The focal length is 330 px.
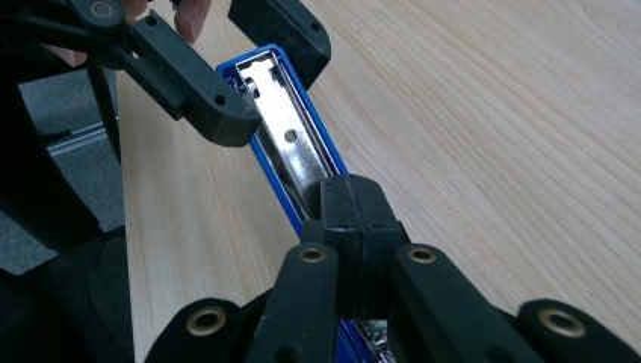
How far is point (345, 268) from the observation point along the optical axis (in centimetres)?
7.4

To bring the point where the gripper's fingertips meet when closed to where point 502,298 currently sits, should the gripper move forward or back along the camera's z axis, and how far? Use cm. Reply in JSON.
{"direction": "forward", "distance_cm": 2.9}

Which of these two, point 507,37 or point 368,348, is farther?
point 507,37

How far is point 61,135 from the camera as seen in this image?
1209mm

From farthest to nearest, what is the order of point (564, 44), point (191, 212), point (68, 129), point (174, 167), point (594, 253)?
1. point (68, 129)
2. point (564, 44)
3. point (174, 167)
4. point (191, 212)
5. point (594, 253)

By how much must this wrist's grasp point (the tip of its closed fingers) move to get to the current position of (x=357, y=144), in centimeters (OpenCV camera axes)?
(1.4, -2.9, 8.7)

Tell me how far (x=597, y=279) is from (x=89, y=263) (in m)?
0.335

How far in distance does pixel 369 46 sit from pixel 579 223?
0.598 feet

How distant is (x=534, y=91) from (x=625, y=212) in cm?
9.1

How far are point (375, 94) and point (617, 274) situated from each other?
15.8 cm

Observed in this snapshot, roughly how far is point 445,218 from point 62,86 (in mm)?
1733

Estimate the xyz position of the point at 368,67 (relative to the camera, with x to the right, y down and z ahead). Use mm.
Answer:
(36, -84, 242)

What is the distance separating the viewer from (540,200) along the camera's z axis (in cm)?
16.6

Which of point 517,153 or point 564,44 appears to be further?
point 564,44

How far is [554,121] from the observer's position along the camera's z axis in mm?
195

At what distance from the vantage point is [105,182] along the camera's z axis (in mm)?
1054

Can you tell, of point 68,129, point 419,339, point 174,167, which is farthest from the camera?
point 68,129

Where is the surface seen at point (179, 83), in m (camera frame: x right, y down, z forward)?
(-0.038, -0.026, 0.089)

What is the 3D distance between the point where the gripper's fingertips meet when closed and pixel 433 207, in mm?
76

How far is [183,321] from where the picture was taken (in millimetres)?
53

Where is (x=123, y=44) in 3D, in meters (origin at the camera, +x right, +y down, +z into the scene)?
(-0.054, -0.038, 0.090)

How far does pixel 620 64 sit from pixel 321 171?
0.787ft

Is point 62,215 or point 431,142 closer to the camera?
point 431,142

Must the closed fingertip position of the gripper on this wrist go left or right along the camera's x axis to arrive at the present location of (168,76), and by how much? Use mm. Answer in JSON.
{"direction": "left", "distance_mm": 50}

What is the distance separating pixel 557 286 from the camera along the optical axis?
0.465 ft

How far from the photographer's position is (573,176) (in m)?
0.172

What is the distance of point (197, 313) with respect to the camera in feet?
0.179
